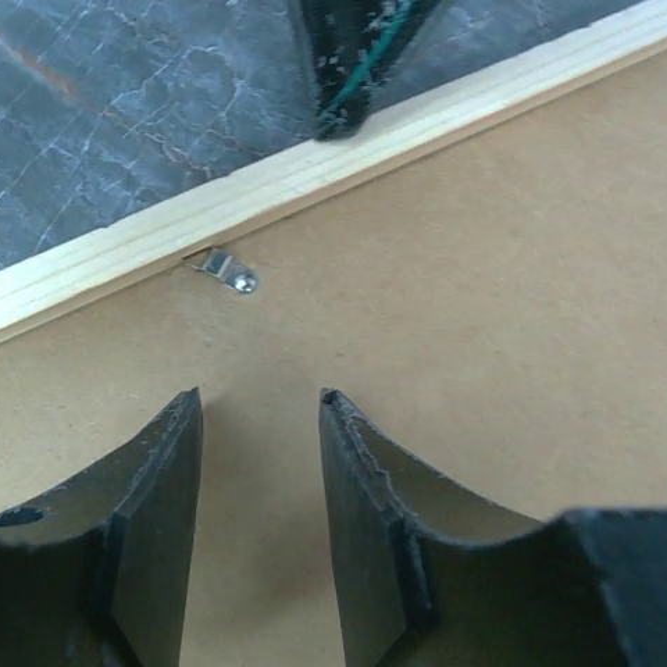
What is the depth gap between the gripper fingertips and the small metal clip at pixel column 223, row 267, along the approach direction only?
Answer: The small metal clip at pixel column 223, row 267 is 4.0 centimeters ahead.
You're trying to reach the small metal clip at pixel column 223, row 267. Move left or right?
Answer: From what I can see, left.
